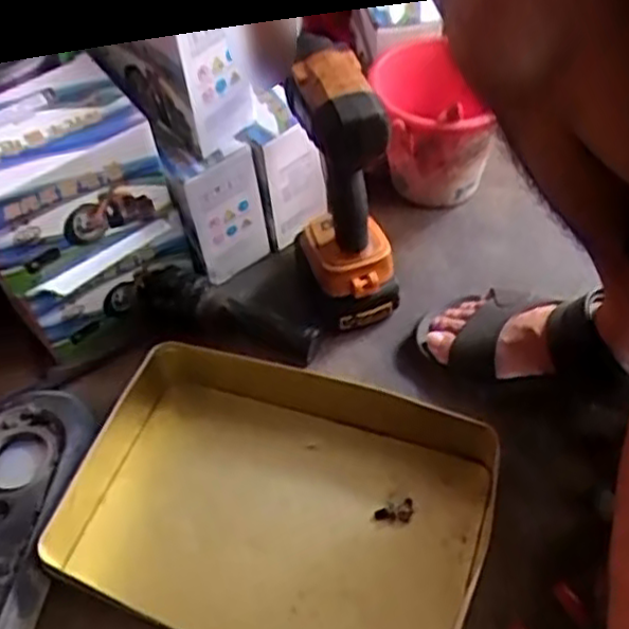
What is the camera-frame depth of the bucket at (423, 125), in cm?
79.9
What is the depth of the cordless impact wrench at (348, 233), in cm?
66.9
